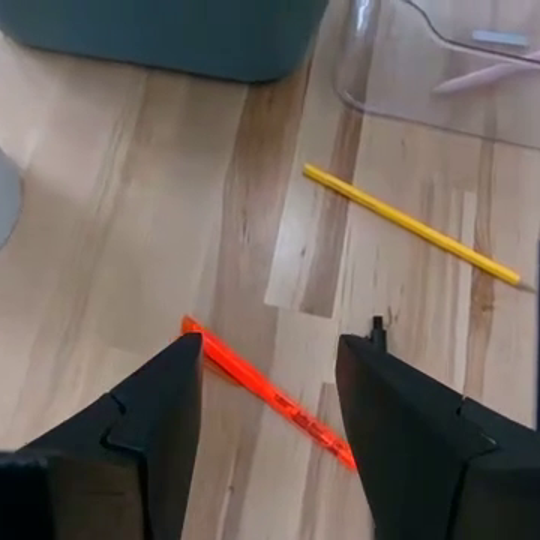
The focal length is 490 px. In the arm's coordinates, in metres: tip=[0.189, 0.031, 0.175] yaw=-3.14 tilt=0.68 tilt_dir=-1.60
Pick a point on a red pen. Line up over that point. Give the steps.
Red pen: at (269, 393)
Going straight down, the gripper lands at: (243, 411)
Error right in the image ≈ 0.015 m
Error up in the image ≈ 0.011 m
Image right, in the arm's axes = (cos(yaw), sin(yaw)) = (cos(-3.14), sin(-3.14)) = (-1.000, -0.002)
Image up, in the arm's axes = (-sin(yaw), cos(yaw)) = (0.002, -1.000)
Move = error right · image right + error up · image up = 0.015 · (-1.000, -0.002) + 0.011 · (0.002, -1.000) = (-0.015, -0.011) m
Target = tip + move = (0.189, 0.031) + (-0.015, -0.011) = (0.174, 0.020) m
Length of the move = √((-0.015)² + (-0.011)²) = 0.019 m
Already lined up (within 0.02 m)? 0.019 < 0.02, so yes
